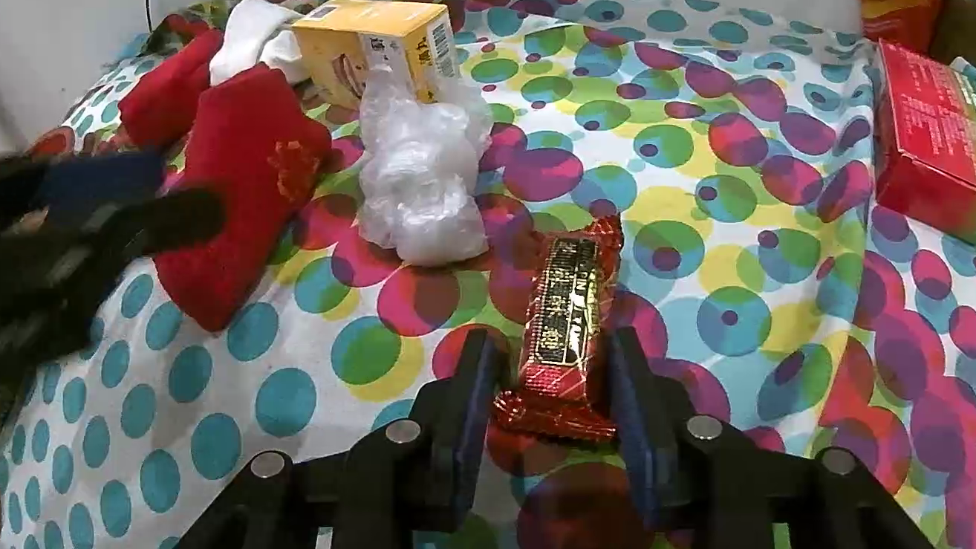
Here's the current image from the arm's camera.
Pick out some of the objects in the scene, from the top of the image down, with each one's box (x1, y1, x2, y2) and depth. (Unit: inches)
yellow cardboard box: [291, 0, 460, 108], 7.1 in
red cloth: [154, 65, 331, 332], 5.6 in
crumpled clear plastic bag: [358, 68, 493, 266], 5.3 in

